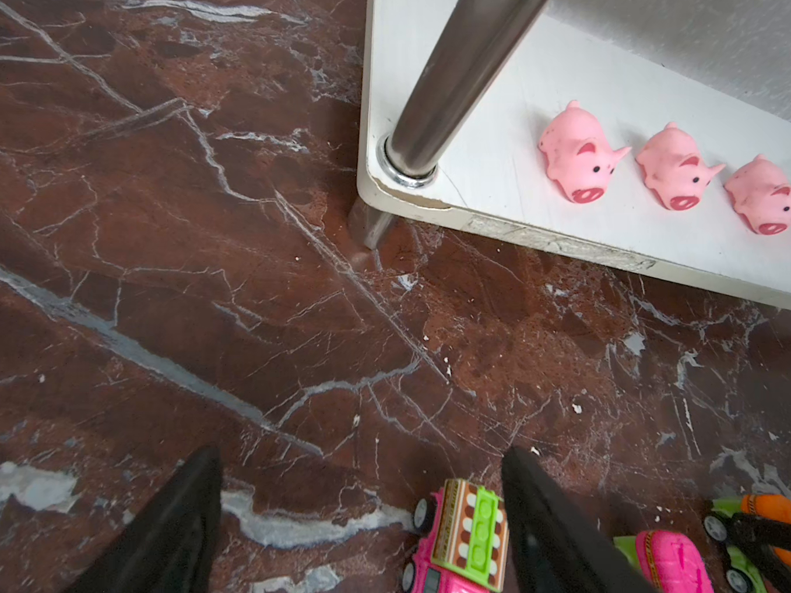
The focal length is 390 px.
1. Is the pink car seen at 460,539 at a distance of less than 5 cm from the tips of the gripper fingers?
No.
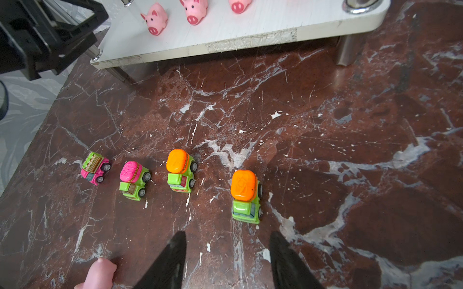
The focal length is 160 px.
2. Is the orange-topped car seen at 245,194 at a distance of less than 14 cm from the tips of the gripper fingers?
Yes.
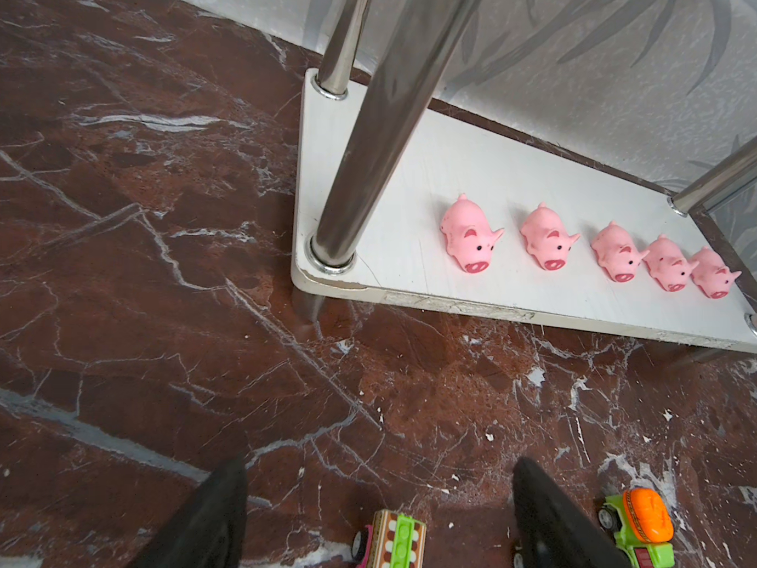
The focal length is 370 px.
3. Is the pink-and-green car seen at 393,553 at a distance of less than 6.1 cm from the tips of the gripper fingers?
No.
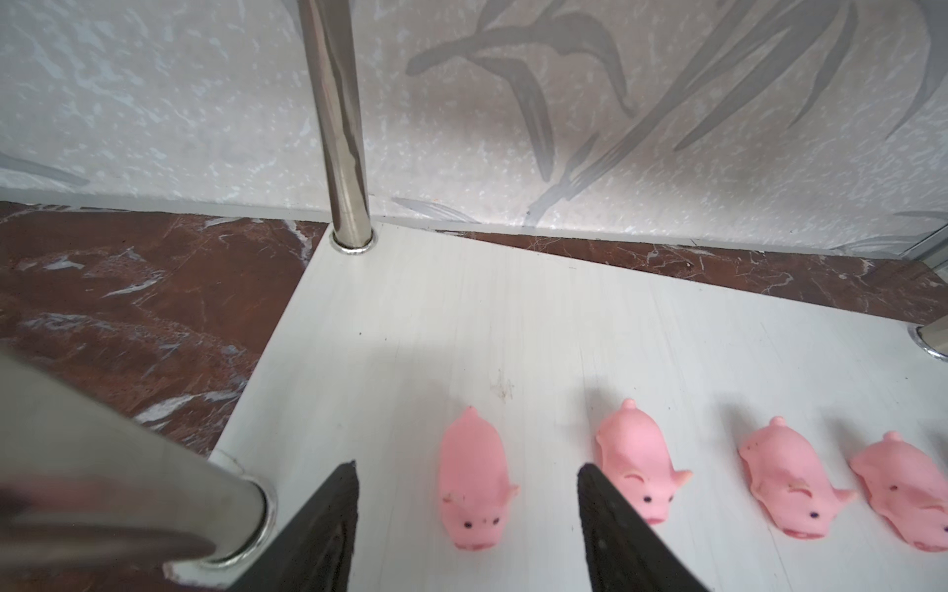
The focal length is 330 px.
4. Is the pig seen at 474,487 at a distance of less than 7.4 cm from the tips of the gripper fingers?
Yes.
